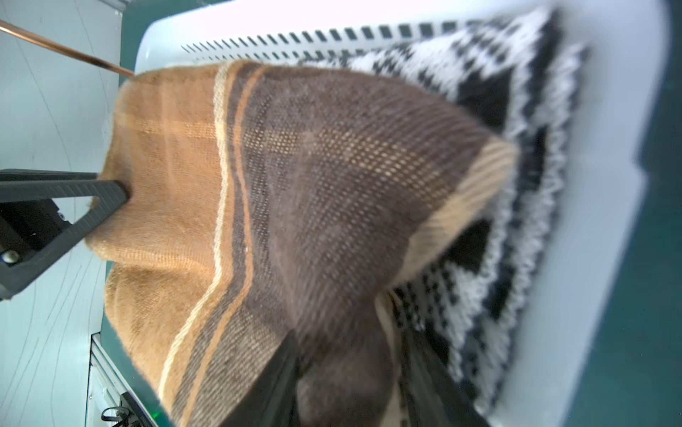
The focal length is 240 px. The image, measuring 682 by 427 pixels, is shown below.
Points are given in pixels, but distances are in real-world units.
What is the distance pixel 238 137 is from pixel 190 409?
0.138 m

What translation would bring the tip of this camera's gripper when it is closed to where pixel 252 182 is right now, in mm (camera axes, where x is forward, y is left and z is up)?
(22, 49, 64)

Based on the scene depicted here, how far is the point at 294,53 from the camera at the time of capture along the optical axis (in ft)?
0.502

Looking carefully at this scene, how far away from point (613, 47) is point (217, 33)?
0.696ft

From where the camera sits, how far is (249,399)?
0.061 metres

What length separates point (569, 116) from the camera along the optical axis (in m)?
0.074

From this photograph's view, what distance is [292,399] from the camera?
0.073 meters

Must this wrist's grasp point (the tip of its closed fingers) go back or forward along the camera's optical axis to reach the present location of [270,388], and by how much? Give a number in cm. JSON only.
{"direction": "back", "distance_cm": 3.0}

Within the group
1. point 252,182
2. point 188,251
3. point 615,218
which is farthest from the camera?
point 188,251

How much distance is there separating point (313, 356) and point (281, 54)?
0.541ft

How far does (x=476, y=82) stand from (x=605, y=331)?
6.81 inches

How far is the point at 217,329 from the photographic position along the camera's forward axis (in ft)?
0.435

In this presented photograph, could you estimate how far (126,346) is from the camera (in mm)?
178

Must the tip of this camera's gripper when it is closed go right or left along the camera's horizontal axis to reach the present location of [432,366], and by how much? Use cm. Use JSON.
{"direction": "right", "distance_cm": 2.2}

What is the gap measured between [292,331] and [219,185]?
9.1 cm

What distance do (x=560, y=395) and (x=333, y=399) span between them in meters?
0.073

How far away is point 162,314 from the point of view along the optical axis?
6.35 inches

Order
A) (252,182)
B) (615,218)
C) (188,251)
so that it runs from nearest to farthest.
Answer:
(615,218) < (252,182) < (188,251)

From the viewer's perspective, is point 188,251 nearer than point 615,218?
No

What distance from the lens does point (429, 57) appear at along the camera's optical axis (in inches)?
3.71

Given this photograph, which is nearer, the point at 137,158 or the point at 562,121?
the point at 562,121

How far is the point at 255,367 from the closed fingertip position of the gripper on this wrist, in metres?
0.053

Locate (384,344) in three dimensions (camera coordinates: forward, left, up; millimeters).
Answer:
(81, -15, -42)

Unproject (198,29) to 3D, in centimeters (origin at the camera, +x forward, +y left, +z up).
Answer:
(18.2, 10.9, 12.9)

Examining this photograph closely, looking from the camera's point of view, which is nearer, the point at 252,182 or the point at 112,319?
the point at 252,182

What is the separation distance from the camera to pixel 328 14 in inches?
4.93

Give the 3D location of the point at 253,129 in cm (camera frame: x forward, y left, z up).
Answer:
(11.1, 4.1, 3.6)
